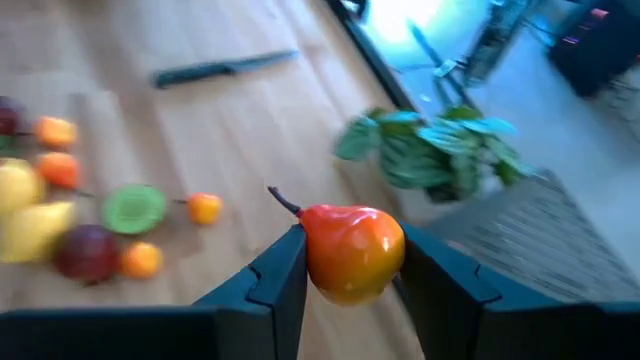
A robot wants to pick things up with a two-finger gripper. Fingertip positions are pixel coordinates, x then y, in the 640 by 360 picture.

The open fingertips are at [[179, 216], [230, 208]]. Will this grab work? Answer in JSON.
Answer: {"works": true}

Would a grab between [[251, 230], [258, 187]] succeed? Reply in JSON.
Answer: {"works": false, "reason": "misses"}

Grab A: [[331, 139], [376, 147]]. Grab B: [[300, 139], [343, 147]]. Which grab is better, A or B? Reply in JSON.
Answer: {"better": "A", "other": "finger_hits_object"}

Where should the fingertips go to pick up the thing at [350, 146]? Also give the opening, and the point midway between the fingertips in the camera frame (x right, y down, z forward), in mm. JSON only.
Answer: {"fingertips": [[333, 138], [374, 148]], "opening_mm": 50, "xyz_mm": [32, -43, 377]}

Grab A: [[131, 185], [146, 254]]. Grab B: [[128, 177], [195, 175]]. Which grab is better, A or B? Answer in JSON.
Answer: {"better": "A", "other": "misses"}

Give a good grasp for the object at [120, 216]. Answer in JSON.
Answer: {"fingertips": [[102, 196], [179, 239]]}

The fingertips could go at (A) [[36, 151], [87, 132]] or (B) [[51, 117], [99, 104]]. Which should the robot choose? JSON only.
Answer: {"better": "A", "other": "misses"}

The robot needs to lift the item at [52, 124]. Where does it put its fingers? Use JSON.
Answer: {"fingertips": [[33, 150], [86, 127]]}

